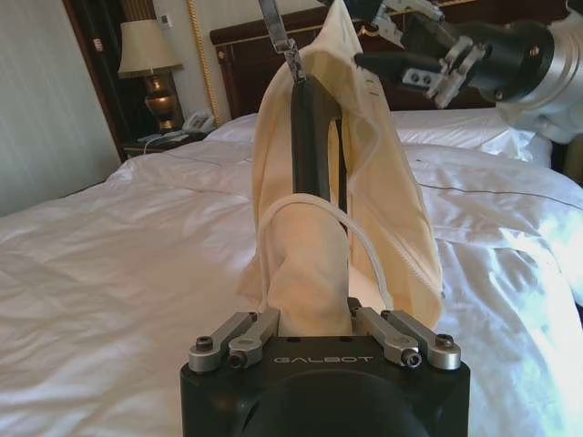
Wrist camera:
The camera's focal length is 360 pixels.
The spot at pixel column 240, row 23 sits 218 centimetres from the camera.
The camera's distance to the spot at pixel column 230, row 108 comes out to 246 centimetres.
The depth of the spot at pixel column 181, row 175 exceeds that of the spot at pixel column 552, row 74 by 116 centimetres.
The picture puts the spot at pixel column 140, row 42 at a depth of 231 centimetres.
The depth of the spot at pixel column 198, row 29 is 238 centimetres.
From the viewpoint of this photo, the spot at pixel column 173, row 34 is 253 centimetres away.
